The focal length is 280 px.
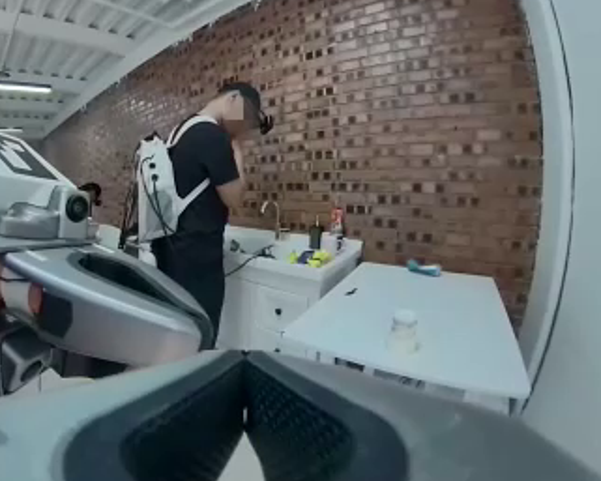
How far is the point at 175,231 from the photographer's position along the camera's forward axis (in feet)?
3.342

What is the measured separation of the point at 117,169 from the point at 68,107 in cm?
254.1

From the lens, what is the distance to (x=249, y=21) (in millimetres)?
1628

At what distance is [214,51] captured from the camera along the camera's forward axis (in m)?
1.831

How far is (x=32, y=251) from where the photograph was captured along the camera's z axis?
10.9 cm

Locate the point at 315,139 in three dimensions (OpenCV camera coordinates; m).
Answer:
(0.098, -0.582, 1.584)

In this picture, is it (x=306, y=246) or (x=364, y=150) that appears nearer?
(x=364, y=150)

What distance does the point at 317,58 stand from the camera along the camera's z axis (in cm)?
146.7

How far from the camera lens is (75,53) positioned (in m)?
2.438

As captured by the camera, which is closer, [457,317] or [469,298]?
[457,317]

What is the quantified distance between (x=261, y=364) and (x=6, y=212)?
16.0 centimetres

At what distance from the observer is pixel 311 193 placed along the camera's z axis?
1.665 metres

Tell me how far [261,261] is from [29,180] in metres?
1.193

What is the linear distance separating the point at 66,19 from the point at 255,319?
3415 mm

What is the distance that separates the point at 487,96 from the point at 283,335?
1320mm

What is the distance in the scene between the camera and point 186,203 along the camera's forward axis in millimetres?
1002

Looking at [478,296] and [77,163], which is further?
[77,163]

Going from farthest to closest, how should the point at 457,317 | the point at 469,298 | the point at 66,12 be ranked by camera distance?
the point at 66,12 → the point at 469,298 → the point at 457,317

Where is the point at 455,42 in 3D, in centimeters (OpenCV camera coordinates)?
(78.4, -90.7, 111.2)

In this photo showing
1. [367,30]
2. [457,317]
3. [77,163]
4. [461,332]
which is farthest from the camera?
[77,163]

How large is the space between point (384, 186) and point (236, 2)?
1709 millimetres

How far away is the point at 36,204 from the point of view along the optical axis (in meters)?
0.128

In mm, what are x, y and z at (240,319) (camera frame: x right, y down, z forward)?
(-307, 421, 1462)
